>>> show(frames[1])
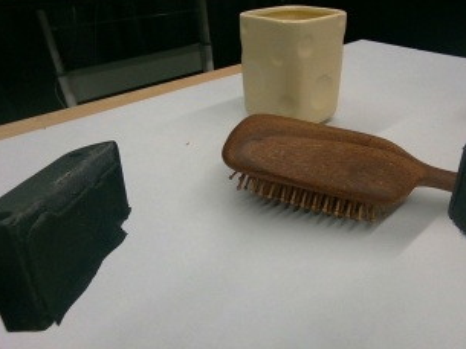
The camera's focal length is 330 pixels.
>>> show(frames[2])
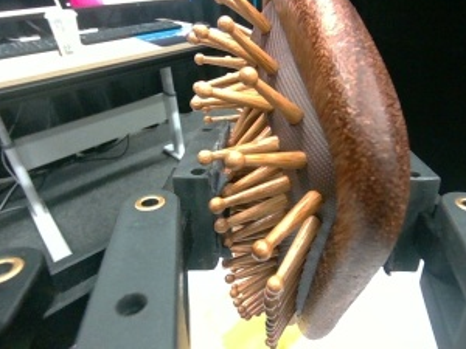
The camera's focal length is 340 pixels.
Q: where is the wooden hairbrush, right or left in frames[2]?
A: Right.
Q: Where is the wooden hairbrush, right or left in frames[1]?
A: Right.
